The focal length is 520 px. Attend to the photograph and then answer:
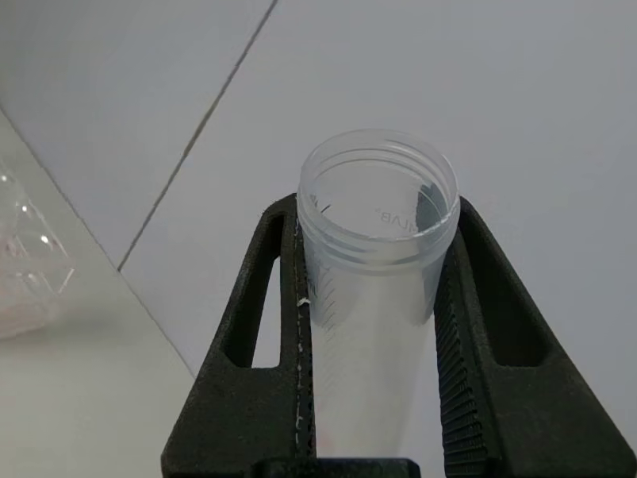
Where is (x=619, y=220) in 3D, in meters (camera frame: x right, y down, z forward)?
(0.171, -0.011, 0.290)

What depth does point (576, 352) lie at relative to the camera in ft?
1.01

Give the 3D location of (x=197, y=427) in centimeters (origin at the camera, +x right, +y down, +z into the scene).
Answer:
(-2.4, 3.7, 10.3)

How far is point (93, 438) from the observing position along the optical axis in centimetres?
37.7

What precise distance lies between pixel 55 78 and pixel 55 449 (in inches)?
14.88

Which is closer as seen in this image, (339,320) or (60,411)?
(339,320)

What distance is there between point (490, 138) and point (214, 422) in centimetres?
27.2

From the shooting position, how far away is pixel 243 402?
10.8 centimetres

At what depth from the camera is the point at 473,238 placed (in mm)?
151

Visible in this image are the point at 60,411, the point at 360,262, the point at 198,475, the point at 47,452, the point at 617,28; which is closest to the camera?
the point at 198,475

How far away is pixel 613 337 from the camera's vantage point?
0.30 meters

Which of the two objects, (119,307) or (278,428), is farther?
(119,307)

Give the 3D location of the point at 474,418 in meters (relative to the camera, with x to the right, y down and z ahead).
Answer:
(0.033, 0.038, 0.109)

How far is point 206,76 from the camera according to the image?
43.5cm

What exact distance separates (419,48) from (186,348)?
0.33 metres

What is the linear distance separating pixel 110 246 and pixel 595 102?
444 mm

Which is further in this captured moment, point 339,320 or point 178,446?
point 339,320

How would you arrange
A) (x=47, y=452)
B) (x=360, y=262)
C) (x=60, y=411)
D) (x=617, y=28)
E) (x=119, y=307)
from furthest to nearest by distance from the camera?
(x=119, y=307) > (x=60, y=411) > (x=47, y=452) > (x=617, y=28) > (x=360, y=262)

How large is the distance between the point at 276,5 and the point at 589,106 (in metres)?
0.24

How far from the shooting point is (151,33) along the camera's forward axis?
1.514ft

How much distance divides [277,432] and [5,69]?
64.5 cm

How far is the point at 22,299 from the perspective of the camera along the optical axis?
15.51 inches

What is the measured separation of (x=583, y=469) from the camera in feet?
0.30
